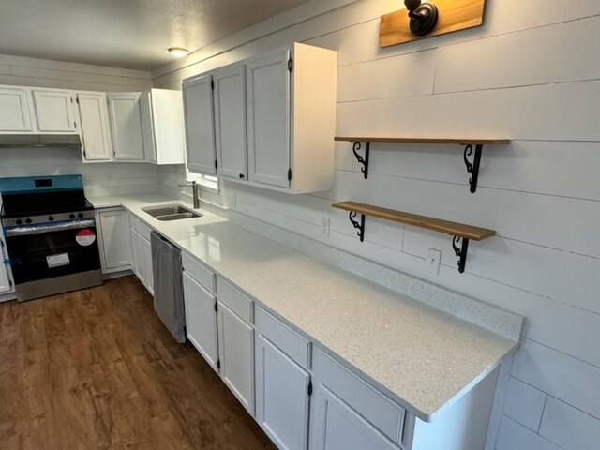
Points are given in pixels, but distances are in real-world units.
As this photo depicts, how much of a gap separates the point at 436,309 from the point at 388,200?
55 centimetres

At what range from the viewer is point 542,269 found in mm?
1223

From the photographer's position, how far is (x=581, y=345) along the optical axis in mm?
1153

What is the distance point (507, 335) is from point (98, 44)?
3.55 m

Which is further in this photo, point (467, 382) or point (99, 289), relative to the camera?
point (99, 289)

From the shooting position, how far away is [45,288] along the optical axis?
351 centimetres

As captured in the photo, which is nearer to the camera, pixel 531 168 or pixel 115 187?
pixel 531 168

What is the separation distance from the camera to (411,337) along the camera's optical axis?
1.34 metres

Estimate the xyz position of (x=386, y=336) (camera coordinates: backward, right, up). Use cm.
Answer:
(-134, 33, -43)

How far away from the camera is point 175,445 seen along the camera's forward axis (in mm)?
1889

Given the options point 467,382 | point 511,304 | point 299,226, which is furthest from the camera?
point 299,226

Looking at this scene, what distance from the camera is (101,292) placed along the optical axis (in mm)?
3693

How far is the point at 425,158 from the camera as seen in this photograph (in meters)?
1.53

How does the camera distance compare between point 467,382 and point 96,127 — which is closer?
point 467,382

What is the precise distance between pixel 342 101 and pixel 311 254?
928 mm

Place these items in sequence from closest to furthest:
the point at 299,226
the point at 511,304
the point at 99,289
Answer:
the point at 511,304 → the point at 299,226 → the point at 99,289

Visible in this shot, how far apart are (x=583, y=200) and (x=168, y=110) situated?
346 centimetres

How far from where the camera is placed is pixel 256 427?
6.61ft

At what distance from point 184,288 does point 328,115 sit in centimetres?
157

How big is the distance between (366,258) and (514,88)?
1.01 m

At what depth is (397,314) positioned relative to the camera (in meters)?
1.50

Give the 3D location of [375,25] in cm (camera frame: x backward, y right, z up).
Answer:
(-164, 36, 94)

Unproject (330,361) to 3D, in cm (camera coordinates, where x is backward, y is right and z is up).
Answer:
(-130, 11, -51)
